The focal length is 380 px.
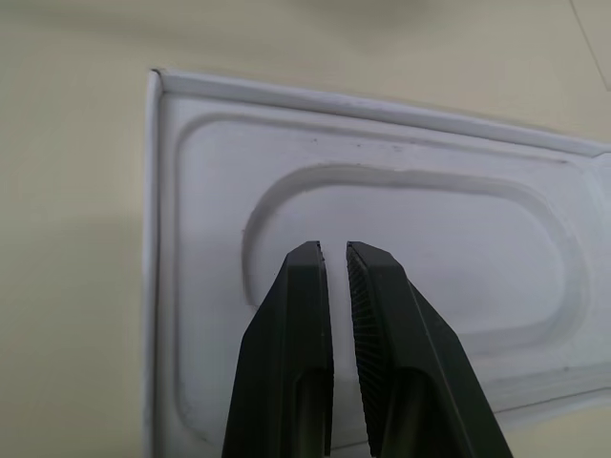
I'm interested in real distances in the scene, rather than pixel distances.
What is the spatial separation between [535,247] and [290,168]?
9.6 centimetres

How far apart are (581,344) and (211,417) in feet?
0.407

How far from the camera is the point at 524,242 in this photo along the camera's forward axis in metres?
0.135

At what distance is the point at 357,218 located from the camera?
114 mm

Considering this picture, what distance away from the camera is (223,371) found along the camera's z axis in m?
0.085

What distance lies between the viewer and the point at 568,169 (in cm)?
15.7

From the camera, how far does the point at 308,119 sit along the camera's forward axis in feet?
0.374

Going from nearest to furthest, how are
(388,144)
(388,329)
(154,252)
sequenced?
(388,329) → (154,252) → (388,144)

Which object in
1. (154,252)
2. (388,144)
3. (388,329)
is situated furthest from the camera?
(388,144)

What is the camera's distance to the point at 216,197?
0.320 ft

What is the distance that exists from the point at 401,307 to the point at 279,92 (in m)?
0.072

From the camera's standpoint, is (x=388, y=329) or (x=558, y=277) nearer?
(x=388, y=329)

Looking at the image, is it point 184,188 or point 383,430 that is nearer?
point 383,430

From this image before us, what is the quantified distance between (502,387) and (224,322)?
84 mm

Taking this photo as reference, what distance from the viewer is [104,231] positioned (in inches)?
3.63

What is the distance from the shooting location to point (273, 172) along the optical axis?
10.6cm

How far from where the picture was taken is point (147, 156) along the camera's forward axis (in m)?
0.097

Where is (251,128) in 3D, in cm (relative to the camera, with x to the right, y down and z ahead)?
(-1.4, -2.9, 10.8)

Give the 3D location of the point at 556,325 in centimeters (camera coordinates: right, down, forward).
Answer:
(8.7, 3.3, 12.7)

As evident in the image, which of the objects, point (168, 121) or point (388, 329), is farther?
point (168, 121)

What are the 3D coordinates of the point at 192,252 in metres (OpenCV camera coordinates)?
(-0.026, 0.006, 0.091)

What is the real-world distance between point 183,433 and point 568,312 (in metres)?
0.131

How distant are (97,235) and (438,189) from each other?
10.4cm
